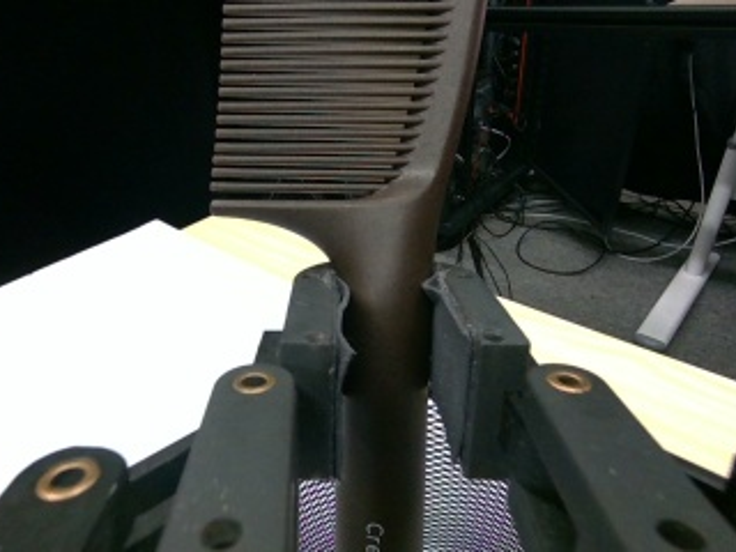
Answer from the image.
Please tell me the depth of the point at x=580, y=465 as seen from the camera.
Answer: Close to 2.2 inches.
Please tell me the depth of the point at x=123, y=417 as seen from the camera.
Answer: Close to 10.6 inches.
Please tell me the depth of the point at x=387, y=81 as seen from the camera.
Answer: Close to 3.6 inches.
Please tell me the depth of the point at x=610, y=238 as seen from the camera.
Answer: Close to 64.7 inches.
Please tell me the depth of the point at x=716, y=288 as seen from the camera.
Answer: Close to 55.0 inches.
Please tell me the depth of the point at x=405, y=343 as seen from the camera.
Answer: Close to 3.6 inches.
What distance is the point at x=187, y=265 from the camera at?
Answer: Depth: 15.9 inches.
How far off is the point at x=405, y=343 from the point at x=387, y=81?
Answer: Looks like 1.9 inches.
